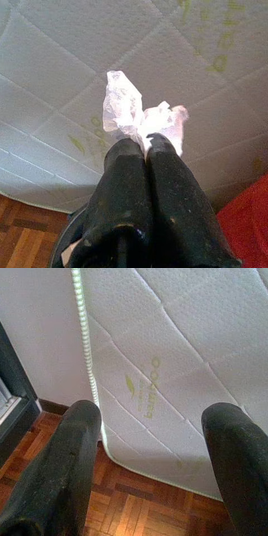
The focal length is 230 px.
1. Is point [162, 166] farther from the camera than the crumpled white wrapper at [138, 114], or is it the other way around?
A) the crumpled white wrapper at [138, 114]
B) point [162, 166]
A
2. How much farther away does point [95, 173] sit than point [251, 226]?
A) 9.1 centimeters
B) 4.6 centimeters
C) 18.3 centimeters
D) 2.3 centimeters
C
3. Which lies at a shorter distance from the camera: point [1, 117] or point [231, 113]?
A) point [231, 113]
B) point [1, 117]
A
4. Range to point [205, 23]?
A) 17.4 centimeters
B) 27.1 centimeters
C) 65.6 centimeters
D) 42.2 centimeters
A
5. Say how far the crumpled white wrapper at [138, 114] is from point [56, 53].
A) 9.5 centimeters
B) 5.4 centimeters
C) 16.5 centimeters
C
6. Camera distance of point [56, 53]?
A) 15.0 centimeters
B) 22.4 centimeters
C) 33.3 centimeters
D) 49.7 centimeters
B
